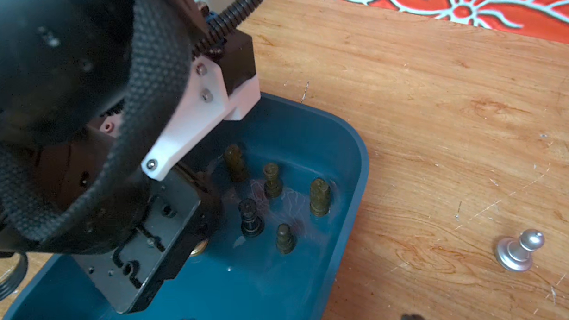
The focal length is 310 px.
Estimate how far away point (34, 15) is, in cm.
6.8
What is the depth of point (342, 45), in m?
0.43
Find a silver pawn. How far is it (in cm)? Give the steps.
Position in the image: (513, 250)
Opposite edges: (499, 260), (543, 243)
Span in pixels = √((543 − 499)² + (260 − 243)²) = 47 px
Actual span ≈ 3.4 cm
Distance from the camera = focal length × actual span / span in pixels = 310 × 3.4 / 47 = 22.4 cm
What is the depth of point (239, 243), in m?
0.27
